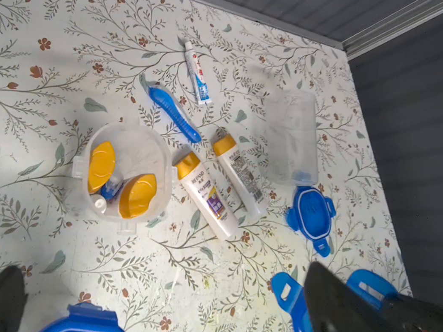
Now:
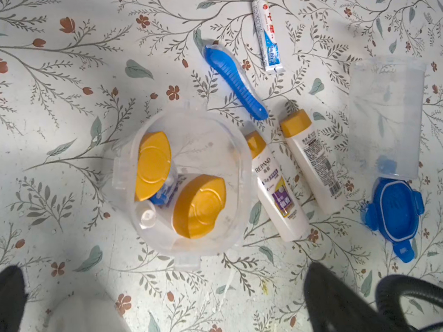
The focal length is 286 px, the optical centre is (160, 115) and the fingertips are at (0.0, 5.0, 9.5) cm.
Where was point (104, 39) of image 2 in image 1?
[66, 82]
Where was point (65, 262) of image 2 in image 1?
[33, 265]
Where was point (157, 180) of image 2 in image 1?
[105, 174]
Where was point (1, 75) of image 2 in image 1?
out of view
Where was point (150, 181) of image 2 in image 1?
[100, 175]
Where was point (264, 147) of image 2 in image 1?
[198, 163]
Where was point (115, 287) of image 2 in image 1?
[77, 286]
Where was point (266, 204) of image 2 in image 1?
[203, 210]
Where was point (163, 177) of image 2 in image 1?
[110, 172]
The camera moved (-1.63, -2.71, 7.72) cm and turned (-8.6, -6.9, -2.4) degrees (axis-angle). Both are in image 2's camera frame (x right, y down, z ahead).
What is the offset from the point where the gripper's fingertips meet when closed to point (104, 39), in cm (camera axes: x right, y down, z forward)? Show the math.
Match in image 1: (66, 82)
Lens distortion: small
Corrected for the turn = (66, 82) rotated by (8.6, 6.9, 2.4) degrees = (103, 36)
Parallax in y = 36 - 39 = -3 px, too small to triangulate
Depth by eye: about 29.5 cm
Right of the camera: about -5.8 cm
Down from the camera: about -7.4 cm
Offset = (right, down, depth) - fingertips = (-5.8, -7.4, 29.5) - (0.0, 5.0, 9.5) = (-5.8, -12.4, 20.0) cm
Between the fingers? no
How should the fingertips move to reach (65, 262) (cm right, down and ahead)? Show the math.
Match in image 1: (33, 265)
Lens distortion: small
Corrected for the turn = (33, 265) rotated by (8.6, 6.9, 2.4) degrees = (74, 205)
Parallax in y = 205 - 262 = -57 px
Pixels from centre = 205 - 115 = 90 px
Depth = (focal length * move down - pixels from centre * move ahead) / parallax = (286 * (-2.71) - 90 * 7.72) / (-57) = (-775.06 - 694.8) / (-57) = -1469.86 / (-57) = 25.8 cm
Right of the camera: about -8.5 cm
Down from the camera: about 12.4 cm
Offset = (right, down, depth) - fingertips = (-8.5, 12.4, 25.8) - (0.0, 5.0, 9.5) = (-8.5, 7.4, 16.3) cm
Between the fingers? no
